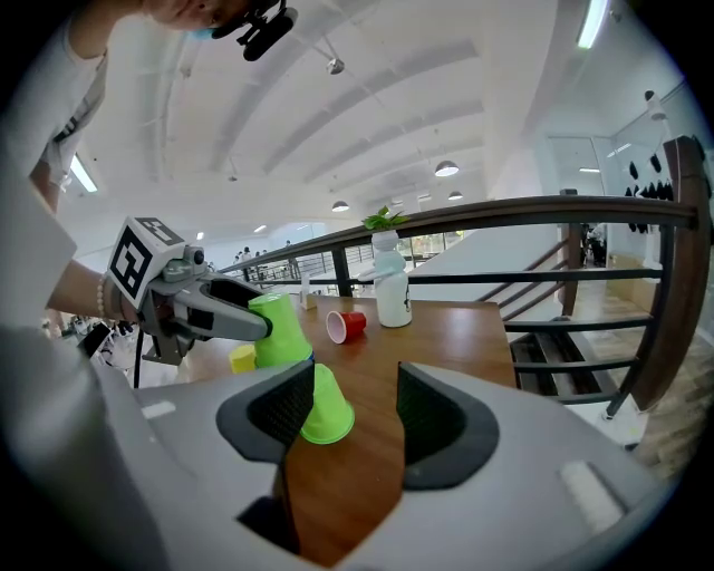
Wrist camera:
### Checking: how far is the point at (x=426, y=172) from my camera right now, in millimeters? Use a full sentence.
The depth of the point at (x=426, y=172) is 4528 mm.

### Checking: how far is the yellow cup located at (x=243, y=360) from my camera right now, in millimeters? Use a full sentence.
The depth of the yellow cup located at (x=243, y=360) is 232 mm.

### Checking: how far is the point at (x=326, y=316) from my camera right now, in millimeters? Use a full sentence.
The depth of the point at (x=326, y=316) is 557 mm.

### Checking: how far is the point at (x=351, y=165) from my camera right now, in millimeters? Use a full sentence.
The depth of the point at (x=351, y=165) is 4482 mm.

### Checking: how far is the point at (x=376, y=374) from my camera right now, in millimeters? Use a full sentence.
The depth of the point at (x=376, y=374) is 257 mm.

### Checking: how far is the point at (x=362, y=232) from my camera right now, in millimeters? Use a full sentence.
The depth of the point at (x=362, y=232) is 675 mm.

